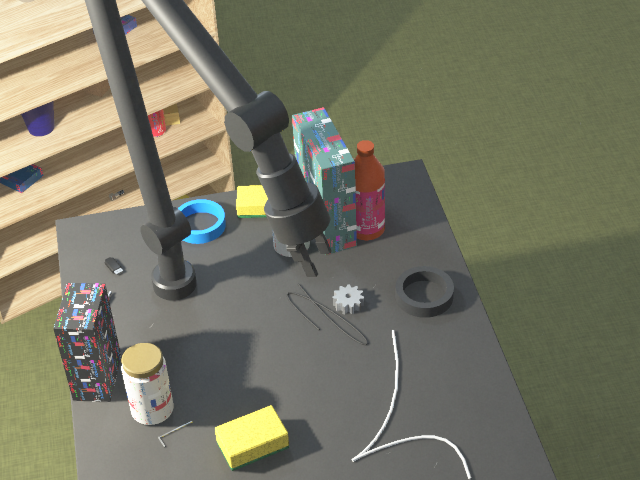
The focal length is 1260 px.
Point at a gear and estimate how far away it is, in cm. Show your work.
Position in the image: (348, 299)
Opposite edges: (333, 299), (363, 299)
Apparent span = 363 - 333 = 30 px
Real span ≈ 5.2 cm
Depth = focal length * real span / apparent span = 1260 * 5.2 / 30 = 218.4 cm
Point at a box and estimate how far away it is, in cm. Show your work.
Position in the image: (88, 341)
Opposite edges: (74, 283), (100, 401)
Apparent span = sqrt((100 - 74)^2 + (401 - 283)^2) = 121 px
Real span ≈ 20.2 cm
Depth = focal length * real span / apparent span = 1260 * 20.2 / 121 = 210.3 cm
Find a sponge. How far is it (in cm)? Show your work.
Position in the image: (252, 438)
Opposite edges: (221, 450), (283, 425)
Apparent span = sqrt((283 - 221)^2 + (450 - 425)^2) = 67 px
Real span ≈ 10.4 cm
Depth = focal length * real span / apparent span = 1260 * 10.4 / 67 = 195.6 cm
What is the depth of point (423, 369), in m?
2.076
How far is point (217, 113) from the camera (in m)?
3.259
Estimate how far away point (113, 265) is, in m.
2.266
